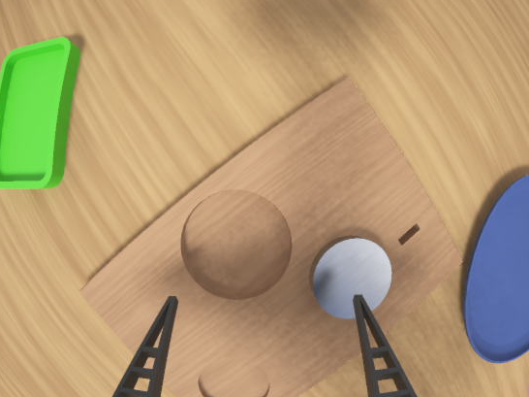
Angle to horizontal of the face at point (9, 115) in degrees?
2 degrees.

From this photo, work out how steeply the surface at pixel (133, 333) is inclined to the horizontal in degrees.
0 degrees.

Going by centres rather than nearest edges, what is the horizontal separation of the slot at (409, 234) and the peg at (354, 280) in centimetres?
4 cm.

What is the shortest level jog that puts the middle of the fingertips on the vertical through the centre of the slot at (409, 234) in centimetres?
8 cm.

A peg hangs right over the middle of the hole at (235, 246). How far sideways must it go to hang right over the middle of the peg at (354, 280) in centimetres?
6 cm.

